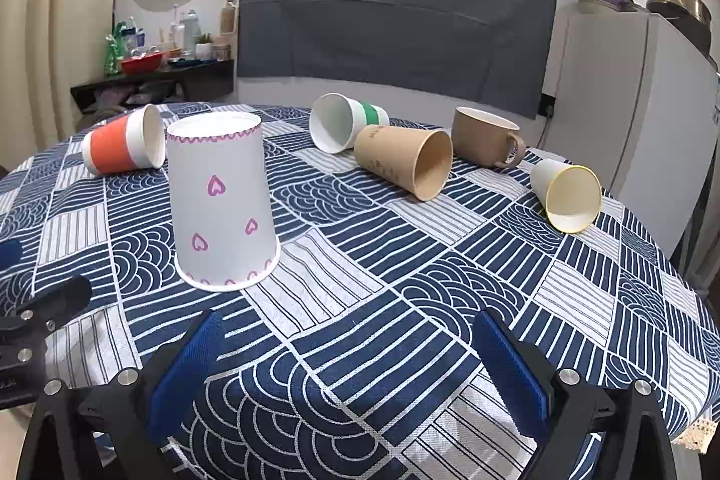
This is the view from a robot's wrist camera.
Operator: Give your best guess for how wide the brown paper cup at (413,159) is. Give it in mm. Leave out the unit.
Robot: 56
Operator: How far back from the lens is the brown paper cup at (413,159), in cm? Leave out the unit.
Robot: 25.9
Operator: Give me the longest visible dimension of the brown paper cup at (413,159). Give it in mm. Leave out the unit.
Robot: 99
